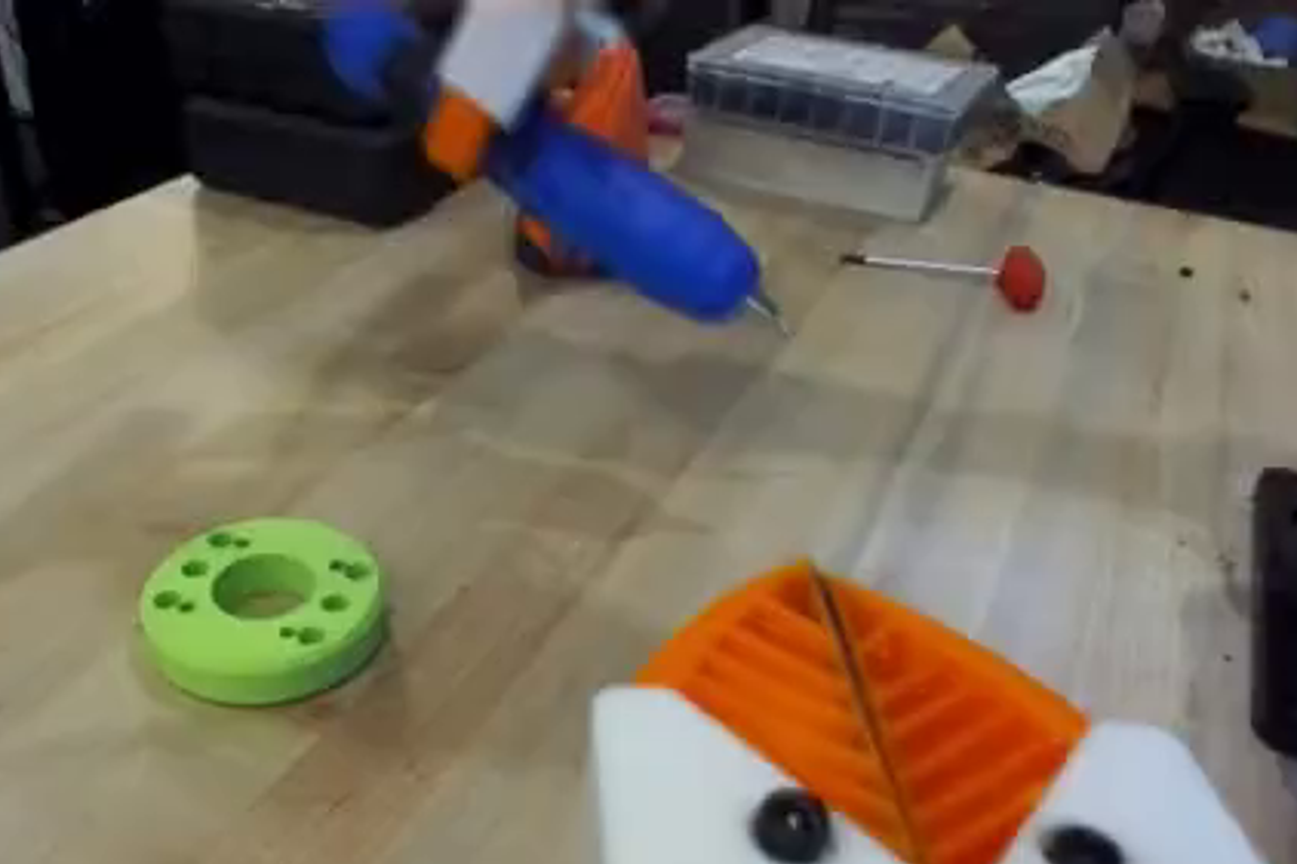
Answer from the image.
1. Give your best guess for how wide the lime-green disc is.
8.5cm
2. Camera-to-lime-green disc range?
43.3cm
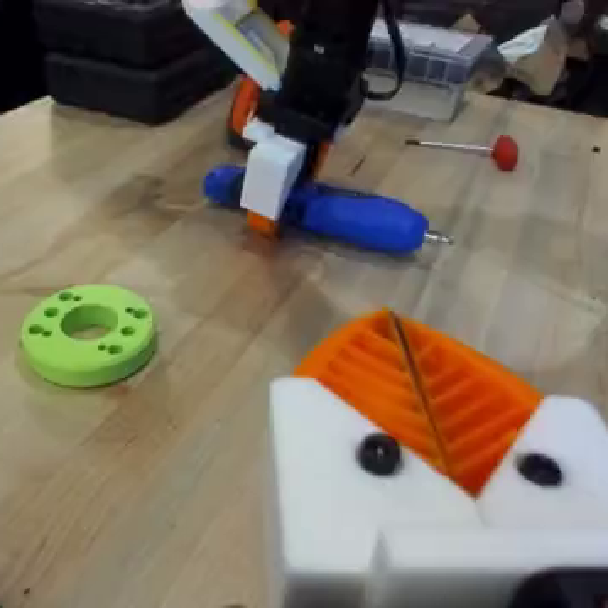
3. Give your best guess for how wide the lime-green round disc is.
8.7cm
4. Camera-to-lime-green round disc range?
43.3cm
